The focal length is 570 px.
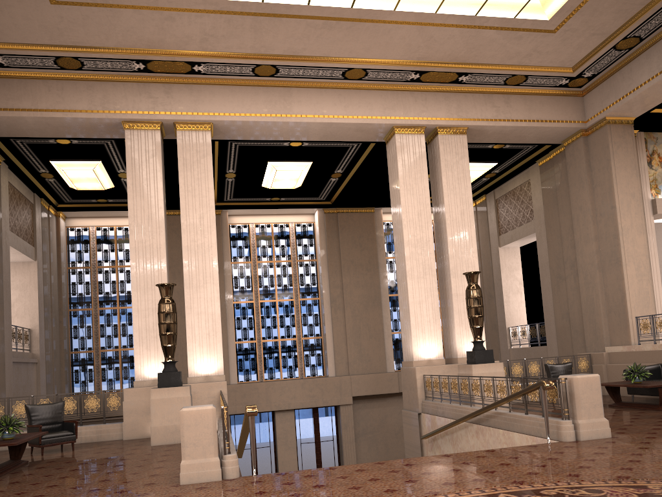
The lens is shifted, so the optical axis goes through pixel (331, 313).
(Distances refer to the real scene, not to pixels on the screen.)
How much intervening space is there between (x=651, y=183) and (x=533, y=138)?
315 centimetres

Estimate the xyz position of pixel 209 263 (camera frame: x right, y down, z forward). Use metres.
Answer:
(-2.50, -1.04, 11.69)

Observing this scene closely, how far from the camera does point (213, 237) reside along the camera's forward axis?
11750 mm

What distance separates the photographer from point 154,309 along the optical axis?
11.4 meters

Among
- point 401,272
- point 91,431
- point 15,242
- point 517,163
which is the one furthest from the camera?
point 517,163

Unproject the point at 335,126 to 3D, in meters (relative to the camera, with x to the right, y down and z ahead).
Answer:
(0.11, -4.13, 12.57)

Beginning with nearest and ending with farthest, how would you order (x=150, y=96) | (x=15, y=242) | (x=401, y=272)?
1. (x=150, y=96)
2. (x=401, y=272)
3. (x=15, y=242)

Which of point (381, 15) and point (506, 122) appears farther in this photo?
point (506, 122)

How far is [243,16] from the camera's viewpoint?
9.97m

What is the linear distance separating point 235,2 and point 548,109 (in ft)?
25.6

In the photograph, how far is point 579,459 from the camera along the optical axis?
600 cm

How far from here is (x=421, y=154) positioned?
12.9 meters

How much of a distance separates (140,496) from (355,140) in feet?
32.9

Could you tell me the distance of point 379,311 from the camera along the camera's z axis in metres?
19.3

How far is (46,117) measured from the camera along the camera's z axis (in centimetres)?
1118

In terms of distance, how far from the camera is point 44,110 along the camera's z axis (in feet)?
36.5

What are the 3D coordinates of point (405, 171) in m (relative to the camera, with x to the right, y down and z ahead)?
(1.67, -3.18, 12.77)

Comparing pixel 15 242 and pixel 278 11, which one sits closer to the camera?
pixel 278 11

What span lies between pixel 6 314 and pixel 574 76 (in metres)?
13.9

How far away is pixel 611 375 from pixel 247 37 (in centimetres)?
1050

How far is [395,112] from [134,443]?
875 centimetres

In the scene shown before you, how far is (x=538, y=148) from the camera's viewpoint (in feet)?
50.3

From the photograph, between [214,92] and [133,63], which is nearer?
[133,63]
